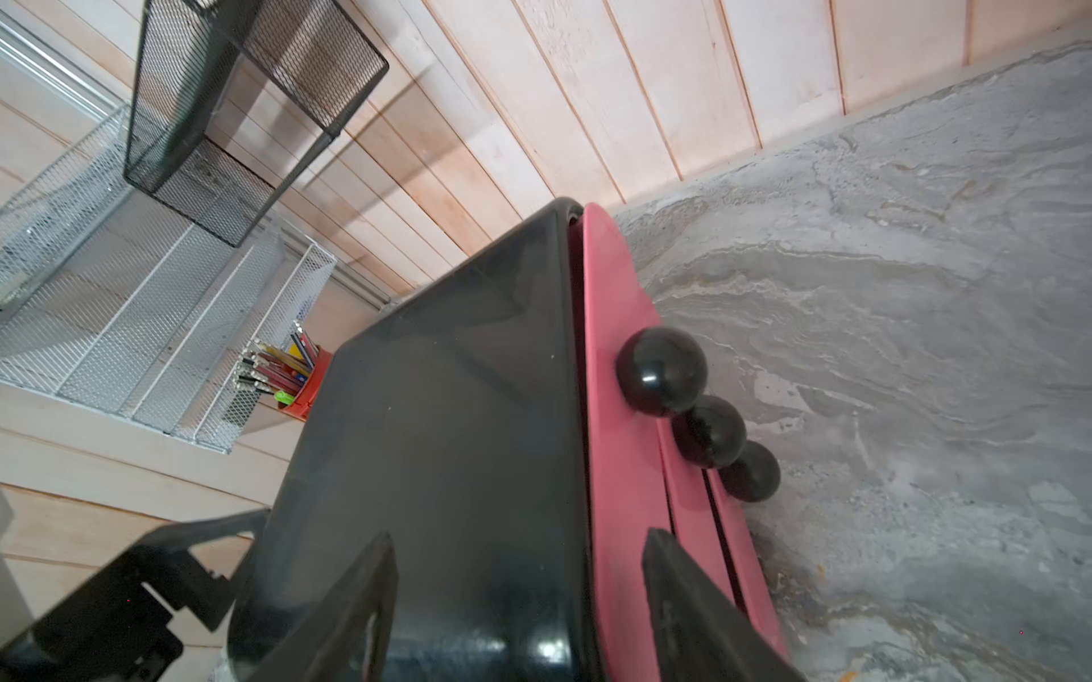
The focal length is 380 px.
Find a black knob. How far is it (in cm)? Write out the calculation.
Pixel: (661, 370)
Edge pixels: (618, 382), (704, 358)
Apparent size = √((704 - 618)² + (382 - 358)²) = 89 px
Physical size ≈ 3.1 cm
Distance from the camera = focal length × physical size / apparent size = 380 × 3.1 / 89 = 13.2 cm
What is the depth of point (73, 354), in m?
0.441
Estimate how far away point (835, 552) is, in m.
0.199
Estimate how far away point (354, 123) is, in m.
0.504
